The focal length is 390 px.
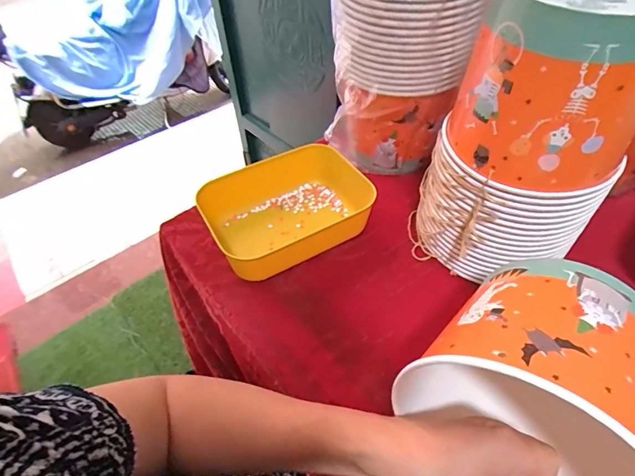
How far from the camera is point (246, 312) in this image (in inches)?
16.39

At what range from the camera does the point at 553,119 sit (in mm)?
285

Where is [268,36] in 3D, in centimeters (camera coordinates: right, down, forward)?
(-13.3, -54.6, 104.5)

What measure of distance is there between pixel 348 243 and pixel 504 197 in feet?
0.623

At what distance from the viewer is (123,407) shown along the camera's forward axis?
32.6 cm

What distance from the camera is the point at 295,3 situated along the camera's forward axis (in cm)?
90.6

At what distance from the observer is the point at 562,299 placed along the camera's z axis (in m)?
0.254

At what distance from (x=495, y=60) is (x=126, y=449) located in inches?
15.45

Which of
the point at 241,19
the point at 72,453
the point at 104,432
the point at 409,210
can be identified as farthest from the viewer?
the point at 241,19

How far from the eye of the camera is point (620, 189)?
48.8 centimetres

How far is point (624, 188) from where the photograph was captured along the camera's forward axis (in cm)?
49.0

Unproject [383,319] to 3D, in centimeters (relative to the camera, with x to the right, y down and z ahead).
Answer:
(6.9, 8.6, 40.7)

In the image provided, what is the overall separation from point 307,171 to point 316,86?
579 millimetres

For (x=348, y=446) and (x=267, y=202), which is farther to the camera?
(x=267, y=202)

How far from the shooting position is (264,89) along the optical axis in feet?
4.174

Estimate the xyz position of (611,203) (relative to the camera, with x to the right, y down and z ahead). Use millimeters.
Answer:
(377, -44, 496)

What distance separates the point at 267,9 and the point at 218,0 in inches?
8.75

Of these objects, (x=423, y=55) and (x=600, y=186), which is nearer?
(x=600, y=186)

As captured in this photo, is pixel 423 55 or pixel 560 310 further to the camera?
pixel 423 55

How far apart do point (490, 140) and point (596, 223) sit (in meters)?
0.254

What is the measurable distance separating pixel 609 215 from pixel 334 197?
0.346 metres

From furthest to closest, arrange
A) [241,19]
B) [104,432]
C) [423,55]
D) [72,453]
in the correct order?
1. [241,19]
2. [423,55]
3. [104,432]
4. [72,453]

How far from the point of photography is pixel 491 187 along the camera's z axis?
33.7cm
